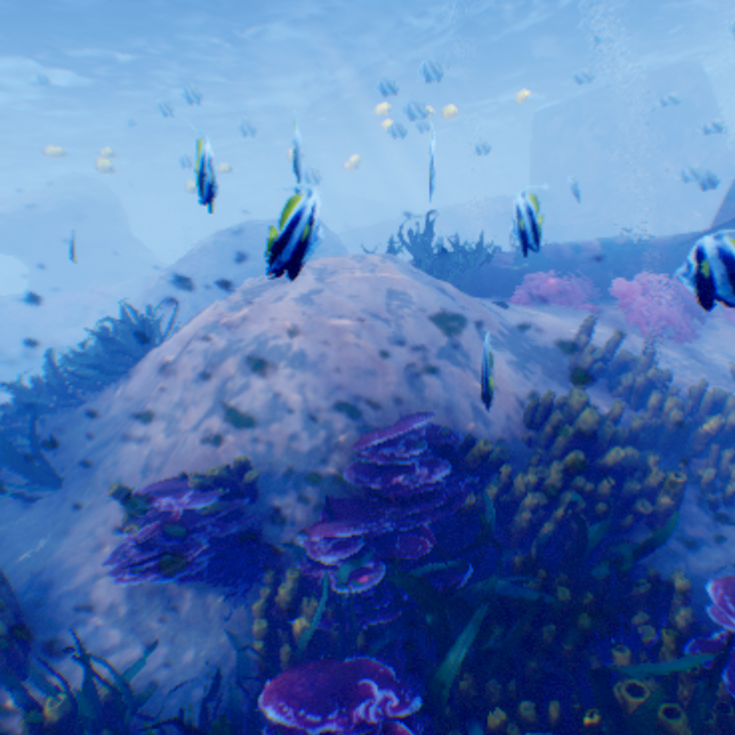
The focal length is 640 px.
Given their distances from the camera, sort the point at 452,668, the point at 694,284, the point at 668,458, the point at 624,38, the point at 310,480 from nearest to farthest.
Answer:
the point at 694,284 → the point at 452,668 → the point at 310,480 → the point at 668,458 → the point at 624,38

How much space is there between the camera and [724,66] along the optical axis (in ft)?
118

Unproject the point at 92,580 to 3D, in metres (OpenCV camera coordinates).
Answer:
(-2.50, 1.90, 6.60)

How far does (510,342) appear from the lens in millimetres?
8427

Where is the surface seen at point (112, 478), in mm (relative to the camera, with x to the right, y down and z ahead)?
(-2703, 1120, 7485)

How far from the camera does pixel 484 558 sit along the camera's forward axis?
610cm

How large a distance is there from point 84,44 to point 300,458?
22.6 meters

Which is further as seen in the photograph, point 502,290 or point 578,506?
point 502,290

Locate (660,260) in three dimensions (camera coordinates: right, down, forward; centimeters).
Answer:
(586, -215, 1207)

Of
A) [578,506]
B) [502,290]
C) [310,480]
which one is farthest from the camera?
[502,290]

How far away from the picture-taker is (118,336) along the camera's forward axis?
31.6ft

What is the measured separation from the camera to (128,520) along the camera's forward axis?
635cm

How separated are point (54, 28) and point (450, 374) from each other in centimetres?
2122

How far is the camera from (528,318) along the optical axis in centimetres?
1022

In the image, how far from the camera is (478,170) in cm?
7469

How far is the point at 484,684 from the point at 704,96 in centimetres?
3161

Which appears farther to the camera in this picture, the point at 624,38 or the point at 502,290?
the point at 624,38

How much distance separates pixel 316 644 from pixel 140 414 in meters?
3.62

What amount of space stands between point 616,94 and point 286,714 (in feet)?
109

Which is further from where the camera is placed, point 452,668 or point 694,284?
point 452,668

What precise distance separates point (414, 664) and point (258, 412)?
2.82 m

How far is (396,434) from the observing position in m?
6.08

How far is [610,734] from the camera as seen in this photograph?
4.16 meters
